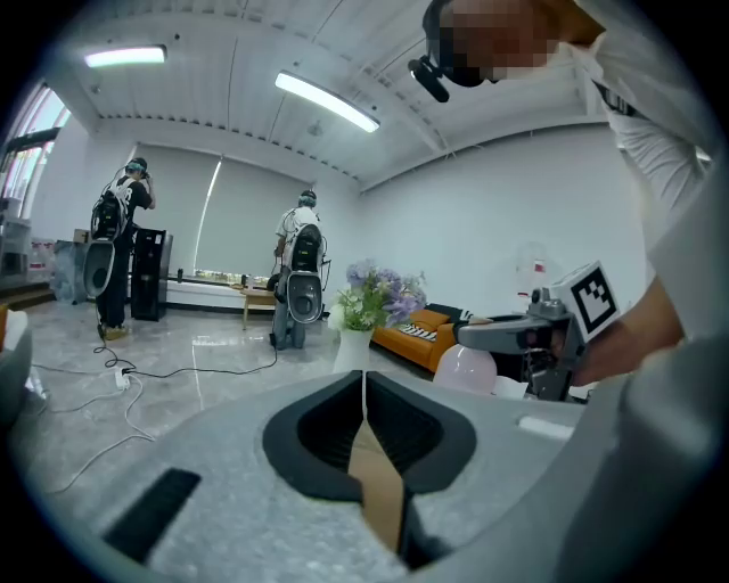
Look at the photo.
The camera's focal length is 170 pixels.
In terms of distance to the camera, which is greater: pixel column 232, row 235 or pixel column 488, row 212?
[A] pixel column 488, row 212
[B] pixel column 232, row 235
[B]
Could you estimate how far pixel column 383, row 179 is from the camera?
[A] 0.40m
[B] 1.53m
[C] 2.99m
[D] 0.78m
[C]
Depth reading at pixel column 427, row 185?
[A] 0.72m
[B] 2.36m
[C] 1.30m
[B]
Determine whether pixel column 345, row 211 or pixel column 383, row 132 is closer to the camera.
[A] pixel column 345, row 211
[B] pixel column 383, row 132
[B]
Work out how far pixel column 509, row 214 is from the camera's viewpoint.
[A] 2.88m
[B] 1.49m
[B]
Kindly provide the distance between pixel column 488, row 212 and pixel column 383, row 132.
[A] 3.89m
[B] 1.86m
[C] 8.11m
[B]
